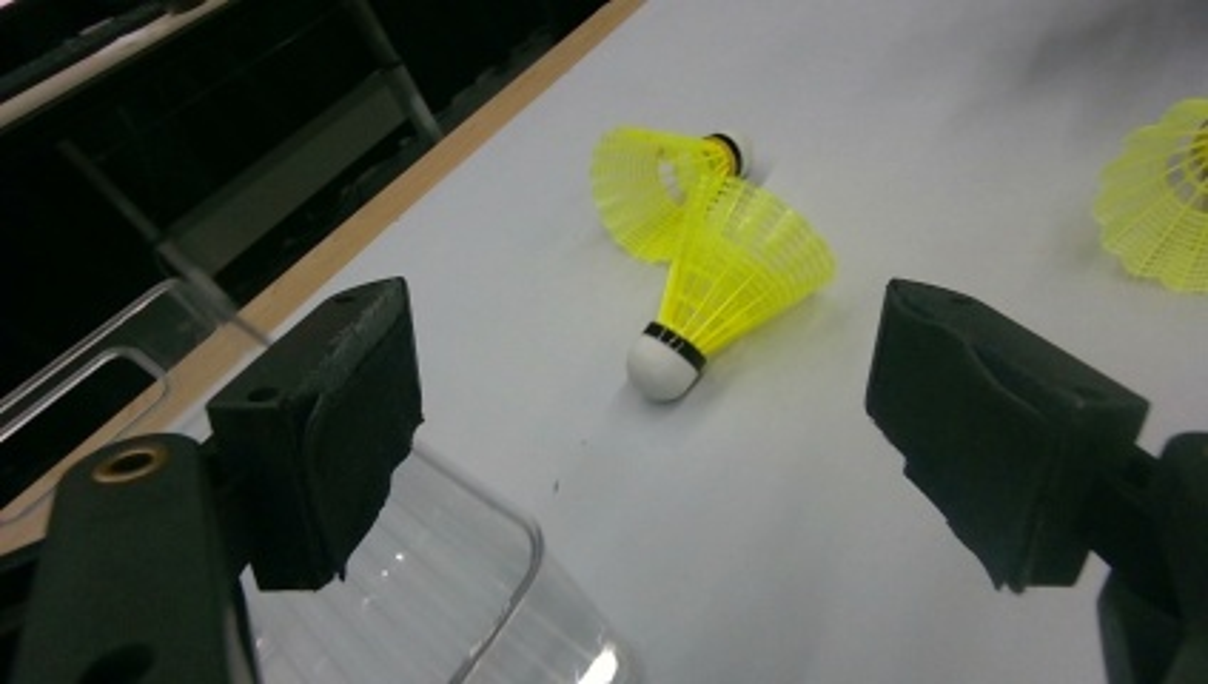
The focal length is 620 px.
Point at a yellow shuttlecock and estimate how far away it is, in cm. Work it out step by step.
Location: (1152, 206)
Endpoints: (1151, 126), (1151, 277)
Size in pixels = 277 - 126 = 151 px
Real size ≈ 5.0 cm
Depth = focal length · real size / size in pixels = 620 · 5.0 / 151 = 20.5 cm
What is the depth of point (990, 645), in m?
0.15
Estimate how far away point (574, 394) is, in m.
0.26
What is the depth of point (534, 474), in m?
0.24
